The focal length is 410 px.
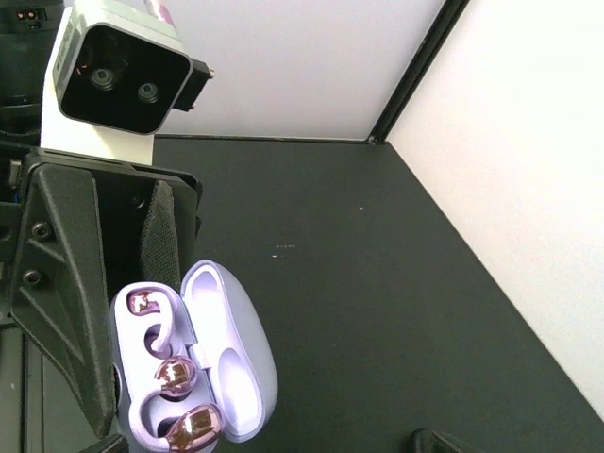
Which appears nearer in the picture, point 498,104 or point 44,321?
point 44,321

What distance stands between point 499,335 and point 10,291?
68.1 centimetres

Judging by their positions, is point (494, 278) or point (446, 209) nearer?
point (494, 278)

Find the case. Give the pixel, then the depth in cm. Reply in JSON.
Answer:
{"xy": [235, 354], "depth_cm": 13.3}

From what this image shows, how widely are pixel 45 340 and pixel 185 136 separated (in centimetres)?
62.8

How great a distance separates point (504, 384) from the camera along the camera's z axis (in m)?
0.602

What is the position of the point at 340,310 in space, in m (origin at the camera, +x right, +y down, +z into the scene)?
(0.053, 0.119, 0.584)

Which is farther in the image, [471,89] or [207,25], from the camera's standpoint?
[471,89]

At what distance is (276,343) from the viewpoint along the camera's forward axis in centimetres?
51.3

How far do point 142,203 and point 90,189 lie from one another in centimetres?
2.8

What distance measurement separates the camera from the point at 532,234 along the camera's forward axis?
707 millimetres

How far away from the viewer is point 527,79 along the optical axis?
70.0 centimetres

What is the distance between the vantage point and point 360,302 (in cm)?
60.9

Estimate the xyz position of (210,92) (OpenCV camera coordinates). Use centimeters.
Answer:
(-17.0, -24.8, 74.6)

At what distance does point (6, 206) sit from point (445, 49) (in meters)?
0.866

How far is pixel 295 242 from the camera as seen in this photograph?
646 millimetres

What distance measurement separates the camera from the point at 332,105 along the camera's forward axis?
2.927 feet

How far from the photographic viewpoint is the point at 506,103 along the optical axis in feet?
2.403
